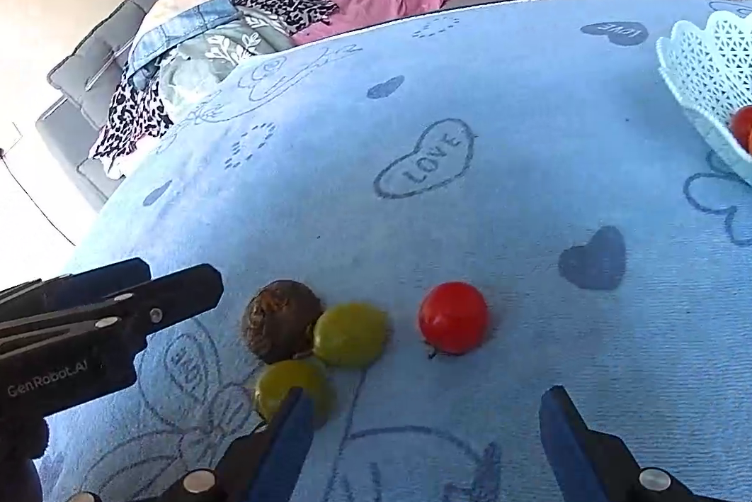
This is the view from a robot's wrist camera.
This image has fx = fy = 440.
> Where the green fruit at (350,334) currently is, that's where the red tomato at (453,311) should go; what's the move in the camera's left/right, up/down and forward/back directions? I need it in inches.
left: 1.6; down: 0.4; forward: 0.3
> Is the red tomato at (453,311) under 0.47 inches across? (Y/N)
N
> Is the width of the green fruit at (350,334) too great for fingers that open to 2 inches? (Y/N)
N
